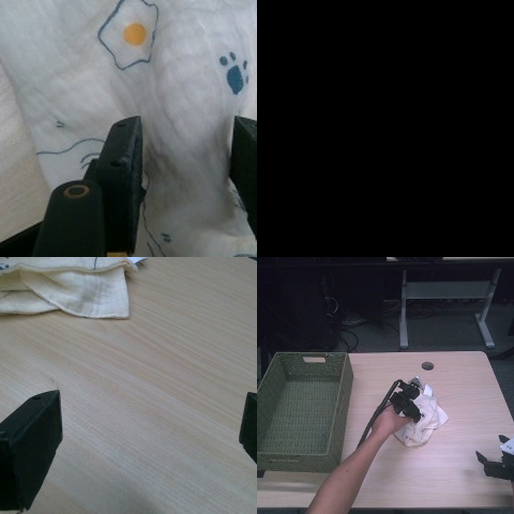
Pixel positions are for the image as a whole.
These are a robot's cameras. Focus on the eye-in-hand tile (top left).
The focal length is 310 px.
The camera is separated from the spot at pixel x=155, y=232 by 10 cm.
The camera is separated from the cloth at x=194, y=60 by 10 cm.
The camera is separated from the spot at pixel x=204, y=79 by 10 cm.
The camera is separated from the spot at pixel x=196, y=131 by 9 cm.
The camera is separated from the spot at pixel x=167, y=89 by 10 cm.
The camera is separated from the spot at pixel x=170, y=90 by 10 cm.
